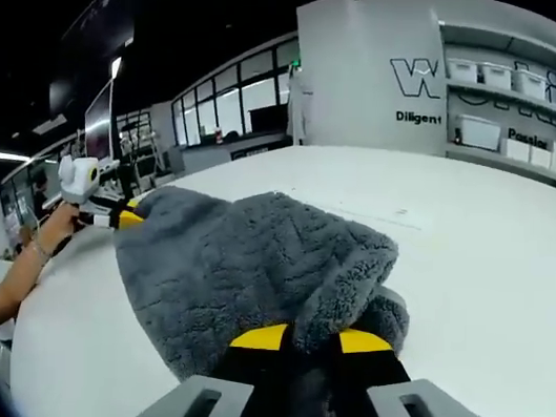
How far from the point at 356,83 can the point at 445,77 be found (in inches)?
45.96

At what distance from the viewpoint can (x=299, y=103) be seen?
2378mm

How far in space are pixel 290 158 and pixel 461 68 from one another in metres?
1.796

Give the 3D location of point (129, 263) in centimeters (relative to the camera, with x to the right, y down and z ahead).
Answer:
(-15.7, 5.2, 19.0)

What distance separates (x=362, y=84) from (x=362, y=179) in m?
2.303

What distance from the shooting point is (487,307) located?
103mm

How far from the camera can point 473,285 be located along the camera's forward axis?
0.426 feet

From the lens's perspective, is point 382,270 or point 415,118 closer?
point 382,270

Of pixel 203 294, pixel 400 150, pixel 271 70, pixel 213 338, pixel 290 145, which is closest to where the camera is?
pixel 213 338

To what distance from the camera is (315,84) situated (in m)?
2.412

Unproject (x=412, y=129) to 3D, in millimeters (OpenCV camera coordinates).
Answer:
(1431, -901, 2004)

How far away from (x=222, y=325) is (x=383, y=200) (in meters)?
0.307

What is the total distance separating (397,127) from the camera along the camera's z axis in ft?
6.895

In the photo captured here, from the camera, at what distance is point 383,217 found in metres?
0.274

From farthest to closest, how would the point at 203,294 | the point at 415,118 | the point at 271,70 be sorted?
the point at 271,70
the point at 415,118
the point at 203,294

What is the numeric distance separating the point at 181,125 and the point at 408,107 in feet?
19.563

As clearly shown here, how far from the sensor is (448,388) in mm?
65

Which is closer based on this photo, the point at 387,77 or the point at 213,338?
the point at 213,338

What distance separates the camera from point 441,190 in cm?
34.5

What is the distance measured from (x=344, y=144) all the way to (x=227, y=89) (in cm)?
322.3

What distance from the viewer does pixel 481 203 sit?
273 mm

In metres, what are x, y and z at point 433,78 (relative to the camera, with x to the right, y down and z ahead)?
(1.554, -1.434, 1.612)

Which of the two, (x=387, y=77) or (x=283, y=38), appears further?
(x=283, y=38)
